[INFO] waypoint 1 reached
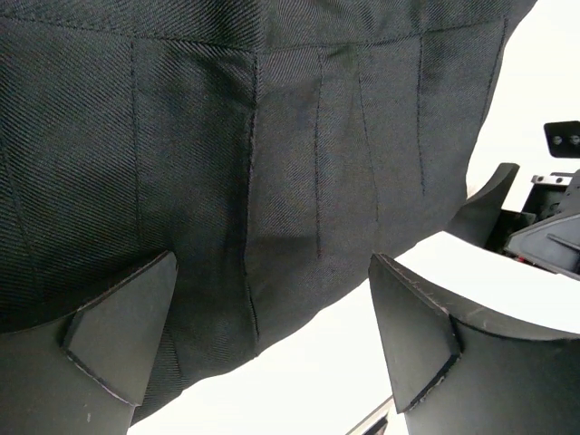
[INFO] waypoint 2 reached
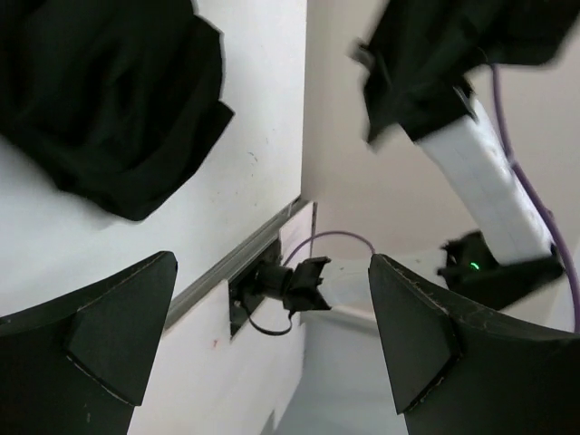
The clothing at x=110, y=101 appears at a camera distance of 9.2 inches.
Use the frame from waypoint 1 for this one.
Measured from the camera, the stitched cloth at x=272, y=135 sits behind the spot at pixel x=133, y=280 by 1.3 inches.
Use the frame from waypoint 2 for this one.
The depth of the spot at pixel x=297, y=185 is 31.1 inches.
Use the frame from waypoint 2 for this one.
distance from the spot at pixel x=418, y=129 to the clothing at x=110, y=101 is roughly 10.2 inches
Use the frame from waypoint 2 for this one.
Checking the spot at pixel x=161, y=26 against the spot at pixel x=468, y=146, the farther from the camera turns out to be the spot at pixel x=468, y=146.
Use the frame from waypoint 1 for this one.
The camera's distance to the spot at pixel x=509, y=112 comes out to 15.2 inches.
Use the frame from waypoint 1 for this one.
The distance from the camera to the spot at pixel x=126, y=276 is 4.4 inches.
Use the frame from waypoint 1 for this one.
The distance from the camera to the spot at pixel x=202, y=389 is 8.8 inches.
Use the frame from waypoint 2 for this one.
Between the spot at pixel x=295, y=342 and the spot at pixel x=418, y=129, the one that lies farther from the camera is the spot at pixel x=295, y=342.
